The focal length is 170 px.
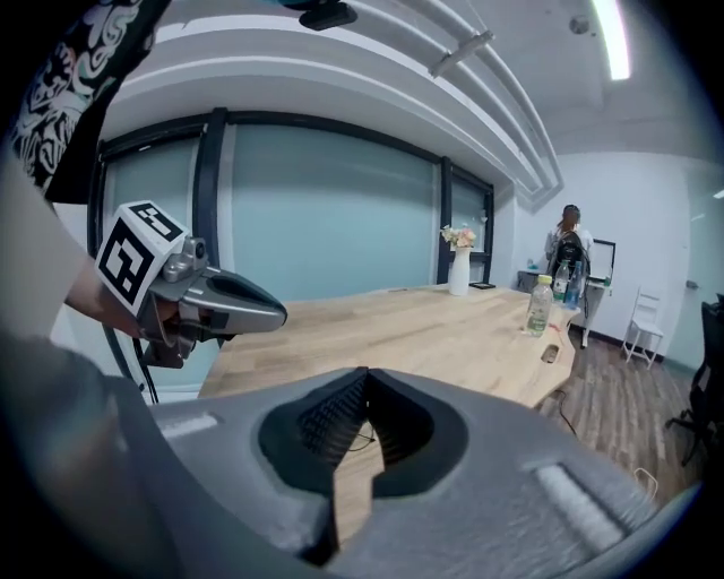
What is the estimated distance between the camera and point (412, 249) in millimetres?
1454

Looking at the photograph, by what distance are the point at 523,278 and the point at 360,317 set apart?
2900 mm

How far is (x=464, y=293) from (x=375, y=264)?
2.281ft

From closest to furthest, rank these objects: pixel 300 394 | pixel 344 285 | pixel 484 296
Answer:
pixel 300 394, pixel 484 296, pixel 344 285

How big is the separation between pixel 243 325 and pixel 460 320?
583 mm

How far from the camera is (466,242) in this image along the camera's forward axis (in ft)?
2.40

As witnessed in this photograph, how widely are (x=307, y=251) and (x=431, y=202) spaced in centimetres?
120.9

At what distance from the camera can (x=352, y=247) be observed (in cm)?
119.6

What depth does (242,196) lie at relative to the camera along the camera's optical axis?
0.82 meters

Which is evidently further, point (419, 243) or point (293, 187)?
point (419, 243)

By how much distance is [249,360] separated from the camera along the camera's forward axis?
1.004 ft

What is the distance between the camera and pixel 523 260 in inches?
86.09

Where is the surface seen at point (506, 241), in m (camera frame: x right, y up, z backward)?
(1.838, 0.589, -1.830)

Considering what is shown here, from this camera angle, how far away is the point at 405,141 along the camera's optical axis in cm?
113.2

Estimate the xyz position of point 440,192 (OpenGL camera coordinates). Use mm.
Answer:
(720, 901, -1449)

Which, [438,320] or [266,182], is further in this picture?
[266,182]

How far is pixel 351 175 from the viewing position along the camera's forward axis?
1.08 metres

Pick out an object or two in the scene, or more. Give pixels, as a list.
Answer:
- bottle (540, 305)
- person (570, 215)
